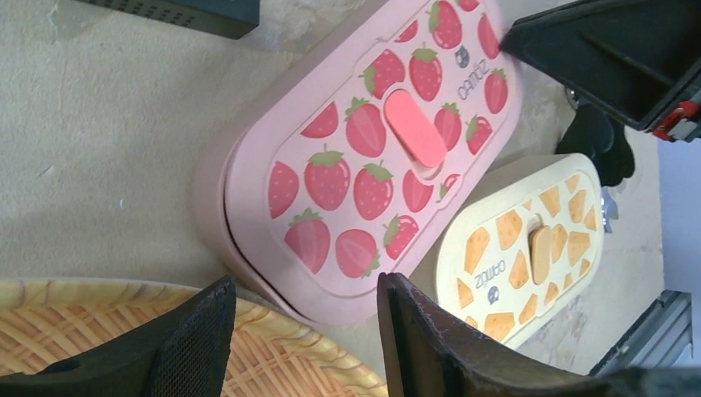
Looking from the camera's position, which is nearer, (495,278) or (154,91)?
(154,91)

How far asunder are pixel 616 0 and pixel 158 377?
0.770 feet

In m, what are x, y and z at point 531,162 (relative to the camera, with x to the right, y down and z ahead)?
(0.128, -0.025, 0.308)

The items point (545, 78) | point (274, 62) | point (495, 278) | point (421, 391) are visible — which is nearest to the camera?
point (421, 391)

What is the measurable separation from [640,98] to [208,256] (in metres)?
0.22

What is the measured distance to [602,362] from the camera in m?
0.46

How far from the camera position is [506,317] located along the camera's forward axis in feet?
0.85

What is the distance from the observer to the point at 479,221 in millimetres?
241

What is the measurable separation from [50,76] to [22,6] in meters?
0.03

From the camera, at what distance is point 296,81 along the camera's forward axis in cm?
16.9

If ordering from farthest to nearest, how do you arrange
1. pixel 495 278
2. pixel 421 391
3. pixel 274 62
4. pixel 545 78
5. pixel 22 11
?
1. pixel 545 78
2. pixel 495 278
3. pixel 274 62
4. pixel 22 11
5. pixel 421 391

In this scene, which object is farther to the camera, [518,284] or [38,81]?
[518,284]

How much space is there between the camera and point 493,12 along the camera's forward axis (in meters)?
0.23

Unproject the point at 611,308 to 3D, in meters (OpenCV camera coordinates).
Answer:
(0.281, 0.119, 0.465)

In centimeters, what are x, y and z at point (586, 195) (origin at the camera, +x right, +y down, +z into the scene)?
(17.1, -0.2, 31.5)

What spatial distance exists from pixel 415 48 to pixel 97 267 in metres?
0.17

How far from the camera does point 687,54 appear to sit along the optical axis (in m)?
0.20

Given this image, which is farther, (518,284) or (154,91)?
(518,284)

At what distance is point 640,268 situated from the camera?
1.667ft

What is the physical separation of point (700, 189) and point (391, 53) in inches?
21.91

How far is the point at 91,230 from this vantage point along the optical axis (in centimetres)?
16.7

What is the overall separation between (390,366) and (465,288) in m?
0.12

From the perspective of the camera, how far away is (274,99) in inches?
6.60
